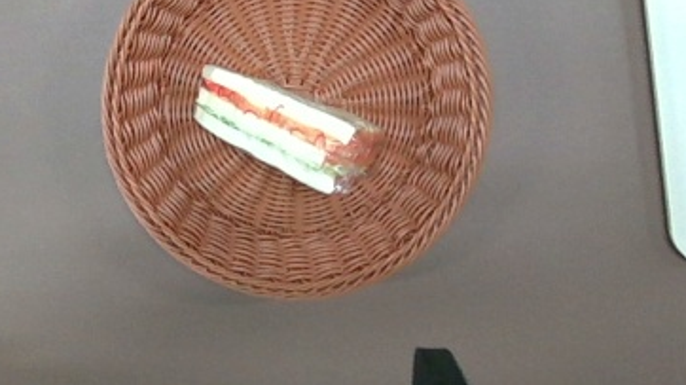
What's the grasp width for the single sandwich near 287,129?
A: 2 inches
B: 1 inch
A

What's the camera's distance to the single sandwich near 287,129?
A: 20 inches
B: 31 inches
A

